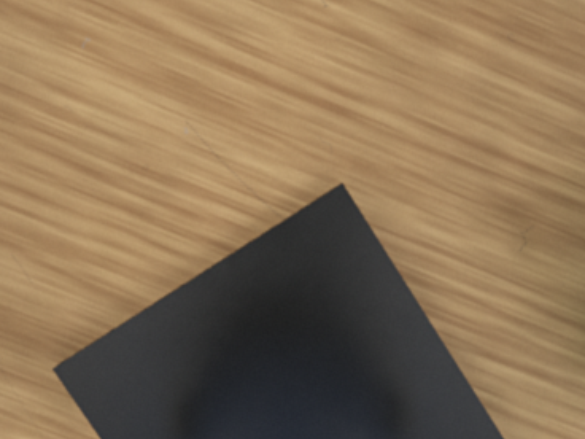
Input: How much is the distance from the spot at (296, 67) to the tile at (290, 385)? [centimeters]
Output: ~7.8 centimeters
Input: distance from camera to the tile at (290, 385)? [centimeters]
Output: Close to 13.3 centimeters.
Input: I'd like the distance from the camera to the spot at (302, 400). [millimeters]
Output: Roughly 134 millimeters from the viewpoint.
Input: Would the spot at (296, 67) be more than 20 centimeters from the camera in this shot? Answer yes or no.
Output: No.
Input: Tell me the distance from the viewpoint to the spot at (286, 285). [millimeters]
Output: 131 millimeters or so.
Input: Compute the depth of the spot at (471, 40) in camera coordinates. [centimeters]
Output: It's about 13.2 centimeters away.
